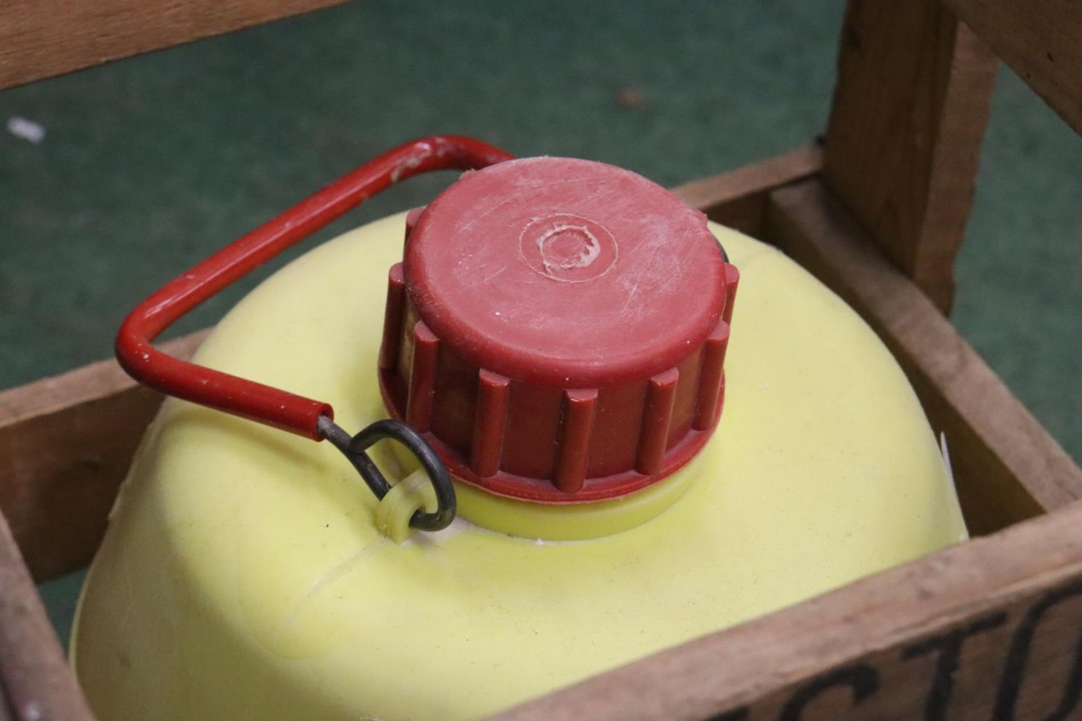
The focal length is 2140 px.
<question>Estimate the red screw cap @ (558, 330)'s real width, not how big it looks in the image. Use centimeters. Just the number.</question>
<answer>6.6</answer>
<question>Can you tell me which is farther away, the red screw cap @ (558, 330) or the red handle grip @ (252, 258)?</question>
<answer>red handle grip</answer>
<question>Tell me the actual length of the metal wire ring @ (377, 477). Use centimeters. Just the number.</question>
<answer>3.2</answer>
